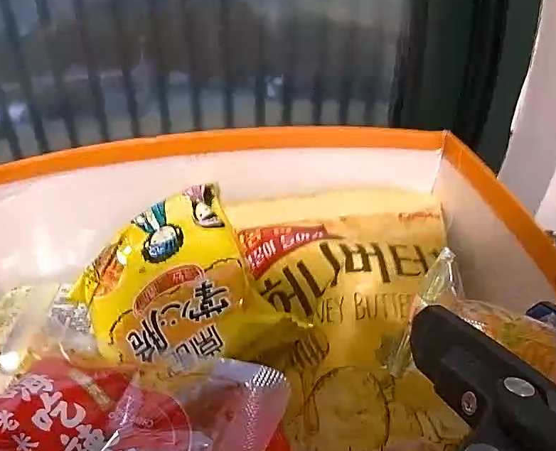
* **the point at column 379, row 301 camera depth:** 170 mm
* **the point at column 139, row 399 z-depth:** 133 mm
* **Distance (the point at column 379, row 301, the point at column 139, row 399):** 99 mm
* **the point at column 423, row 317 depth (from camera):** 113 mm
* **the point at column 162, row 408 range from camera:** 129 mm
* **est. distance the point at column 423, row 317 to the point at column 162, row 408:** 86 mm
